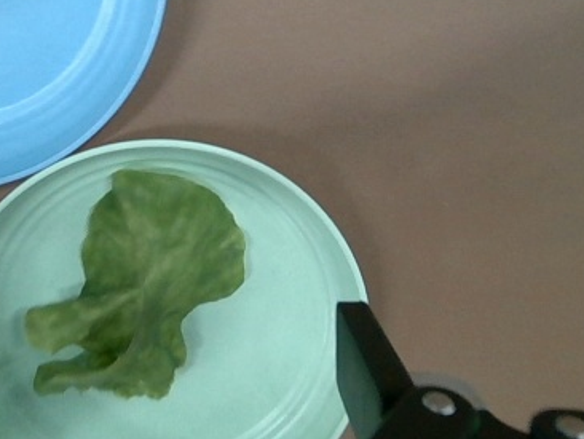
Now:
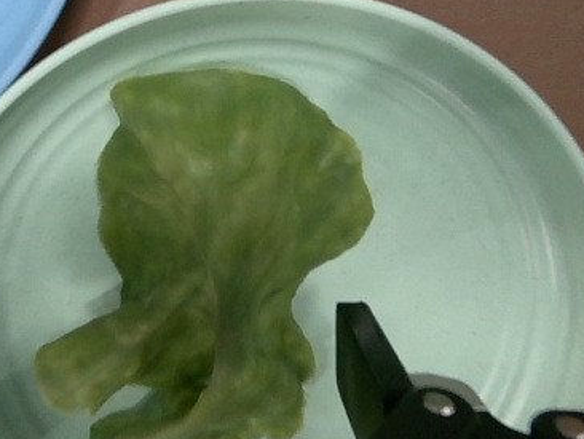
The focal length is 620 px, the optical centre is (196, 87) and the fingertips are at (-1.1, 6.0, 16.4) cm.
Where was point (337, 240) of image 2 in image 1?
[217, 292]
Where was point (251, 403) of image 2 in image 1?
[144, 370]
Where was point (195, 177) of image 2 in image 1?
[148, 238]
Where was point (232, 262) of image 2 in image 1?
[155, 290]
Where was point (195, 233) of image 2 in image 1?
[140, 268]
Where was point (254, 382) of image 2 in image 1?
[149, 359]
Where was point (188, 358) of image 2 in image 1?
[113, 337]
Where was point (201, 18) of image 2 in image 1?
[175, 149]
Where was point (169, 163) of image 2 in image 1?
[136, 225]
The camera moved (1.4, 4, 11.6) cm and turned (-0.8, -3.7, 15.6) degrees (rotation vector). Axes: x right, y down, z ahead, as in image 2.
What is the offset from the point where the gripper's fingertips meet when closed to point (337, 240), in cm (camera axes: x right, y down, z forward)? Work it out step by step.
Same point in image 1: (217, 292)
Lens distortion: small
Corrected for the turn = (217, 292) rotated by (0.8, 3.7, -15.6) degrees = (310, 265)
Shift in x = 310 - 337 = -27 px
Pixels from centre = 310 - 196 = 114 px
Depth = (focal length * move right - pixels from centre * move ahead) / shift = (620 * 1.4 - 114 * 11.6) / (-27) = (868 - 1322.4) / (-27) = -454.4 / (-27) = 16.8 cm
Right of the camera = (x - centre x) * depth / focal length = (337 - 196) * 16.8 / 620 = 3.8 cm
Down from the camera = (y - centre y) * depth / focal length = (240 - 87) * 16.8 / 620 = 4.1 cm
Offset = (right, down, depth) - fingertips = (3.8, 4.1, 16.8) - (-1.1, 6.0, 16.4) = (4.9, -1.9, 0.4) cm
Between the fingers? maybe
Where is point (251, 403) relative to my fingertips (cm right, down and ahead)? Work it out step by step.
Same point in image 1: (144, 370)
Lens distortion: small
Corrected for the turn = (144, 370) rotated by (0.8, 3.7, -15.6) degrees = (260, 358)
Shift in y = 358 - 403 = -45 px
Pixels from centre = 358 - 87 = 271 px
Depth = (focal length * move down - pixels from centre * move ahead) / shift = (620 * 4 - 271 * 11.6) / (-45) = (2480 - 3143.6) / (-45) = -663.6 / (-45) = 14.7 cm
Right of the camera = (x - centre x) * depth / focal length = (251 - 196) * 14.7 / 620 = 1.3 cm
Down from the camera = (y - centre y) * depth / focal length = (403 - 87) * 14.7 / 620 = 7.5 cm
Offset = (right, down, depth) - fingertips = (1.3, 7.5, 14.7) - (-1.1, 6.0, 16.4) = (2.4, 1.5, -1.7) cm
Between the fingers? maybe
